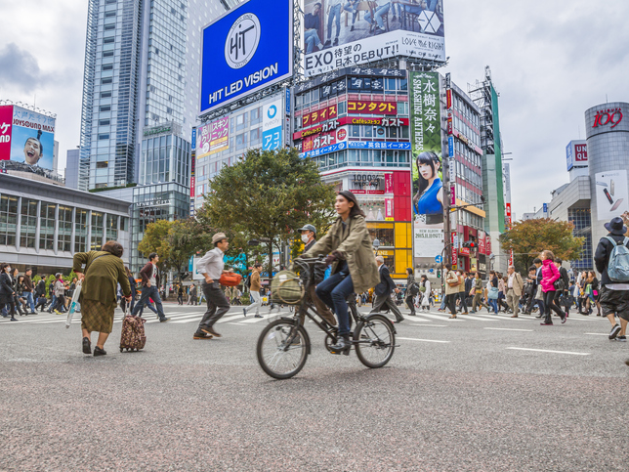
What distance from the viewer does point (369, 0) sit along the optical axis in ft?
179

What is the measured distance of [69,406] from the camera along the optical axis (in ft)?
11.3

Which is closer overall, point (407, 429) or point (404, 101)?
point (407, 429)

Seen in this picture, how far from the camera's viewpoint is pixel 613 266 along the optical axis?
6.61m

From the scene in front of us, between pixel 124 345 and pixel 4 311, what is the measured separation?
45.9 feet

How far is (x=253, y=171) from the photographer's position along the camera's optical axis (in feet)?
88.1

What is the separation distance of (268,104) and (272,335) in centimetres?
5642

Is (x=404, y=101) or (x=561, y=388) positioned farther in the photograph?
(x=404, y=101)

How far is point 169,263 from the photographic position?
50944 millimetres

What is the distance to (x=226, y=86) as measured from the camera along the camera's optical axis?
61.2 metres

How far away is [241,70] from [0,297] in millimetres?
49061

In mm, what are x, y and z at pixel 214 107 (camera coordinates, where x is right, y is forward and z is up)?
(-12372, 62926, 15828)

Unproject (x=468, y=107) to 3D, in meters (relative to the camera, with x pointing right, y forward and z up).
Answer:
(18.96, 61.89, 15.76)

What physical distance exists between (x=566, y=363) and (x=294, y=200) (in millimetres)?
21196

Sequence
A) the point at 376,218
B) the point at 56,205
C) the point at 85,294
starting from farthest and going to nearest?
the point at 56,205 > the point at 376,218 > the point at 85,294

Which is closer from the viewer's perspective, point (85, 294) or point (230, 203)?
point (85, 294)

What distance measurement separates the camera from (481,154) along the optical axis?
65.0 m

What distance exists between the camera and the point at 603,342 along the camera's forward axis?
7.39 metres

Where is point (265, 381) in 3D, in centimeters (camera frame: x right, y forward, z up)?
(-41, 427, -123)

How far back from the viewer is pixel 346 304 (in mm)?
4568

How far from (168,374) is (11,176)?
191 feet

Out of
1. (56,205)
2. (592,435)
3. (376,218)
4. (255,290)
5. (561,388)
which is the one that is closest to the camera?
(592,435)

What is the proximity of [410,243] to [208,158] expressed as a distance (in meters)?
29.3
